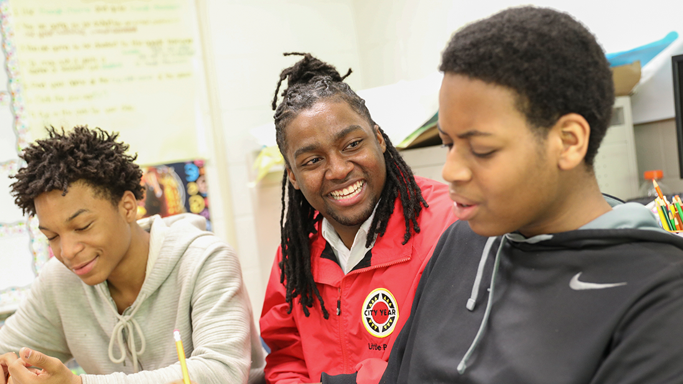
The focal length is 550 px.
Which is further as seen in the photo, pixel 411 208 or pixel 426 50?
pixel 426 50

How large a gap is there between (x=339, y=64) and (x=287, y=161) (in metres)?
1.70

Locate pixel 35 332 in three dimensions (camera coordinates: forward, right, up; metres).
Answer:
(1.43, -0.80, -0.36)

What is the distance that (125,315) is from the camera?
138cm

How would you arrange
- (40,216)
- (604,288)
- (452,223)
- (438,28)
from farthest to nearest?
(438,28) → (40,216) → (452,223) → (604,288)

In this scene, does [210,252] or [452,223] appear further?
[210,252]

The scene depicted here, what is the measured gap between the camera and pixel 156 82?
2623mm

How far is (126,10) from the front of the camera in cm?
261

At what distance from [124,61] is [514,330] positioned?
2402 mm

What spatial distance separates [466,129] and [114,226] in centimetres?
98

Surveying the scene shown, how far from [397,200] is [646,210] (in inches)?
23.9

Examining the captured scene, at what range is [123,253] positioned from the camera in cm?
137

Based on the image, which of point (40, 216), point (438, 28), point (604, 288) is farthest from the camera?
point (438, 28)

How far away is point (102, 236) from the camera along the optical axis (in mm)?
1313

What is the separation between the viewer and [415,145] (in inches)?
70.4

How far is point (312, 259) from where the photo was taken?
4.28 ft

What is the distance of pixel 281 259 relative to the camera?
1.41 m

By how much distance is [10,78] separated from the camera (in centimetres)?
243

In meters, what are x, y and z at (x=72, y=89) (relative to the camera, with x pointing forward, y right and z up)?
(2.53, -1.24, 0.47)

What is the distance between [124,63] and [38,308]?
1.49 meters

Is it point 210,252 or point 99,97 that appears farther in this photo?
point 99,97

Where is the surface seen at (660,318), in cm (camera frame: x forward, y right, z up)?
(58, 34, -13)

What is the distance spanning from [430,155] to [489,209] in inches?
43.1
